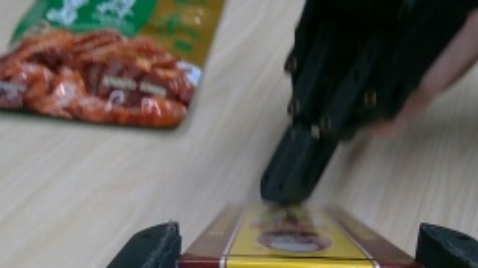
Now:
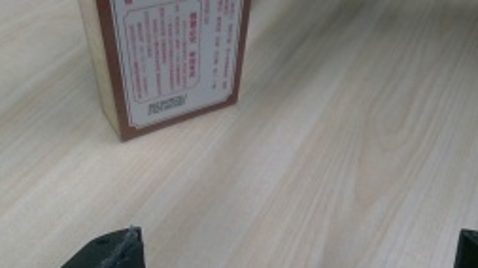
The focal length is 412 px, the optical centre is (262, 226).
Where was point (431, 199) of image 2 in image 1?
out of view
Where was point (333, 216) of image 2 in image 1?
out of view
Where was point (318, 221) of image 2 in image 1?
out of view
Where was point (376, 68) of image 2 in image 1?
[406, 201]
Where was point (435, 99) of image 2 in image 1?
[466, 227]
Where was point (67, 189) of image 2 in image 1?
out of view
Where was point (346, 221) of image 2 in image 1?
out of view
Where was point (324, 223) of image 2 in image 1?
out of view
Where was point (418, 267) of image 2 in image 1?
out of view
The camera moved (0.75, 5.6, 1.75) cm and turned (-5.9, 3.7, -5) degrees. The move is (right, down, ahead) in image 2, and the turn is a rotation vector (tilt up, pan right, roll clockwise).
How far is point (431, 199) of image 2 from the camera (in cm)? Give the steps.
In image 1: out of view, so can't triangulate
Estimated depth ≈ 18.9 cm
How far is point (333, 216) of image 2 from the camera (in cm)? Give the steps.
In image 1: out of view, so can't triangulate
Estimated depth ≈ 17.5 cm
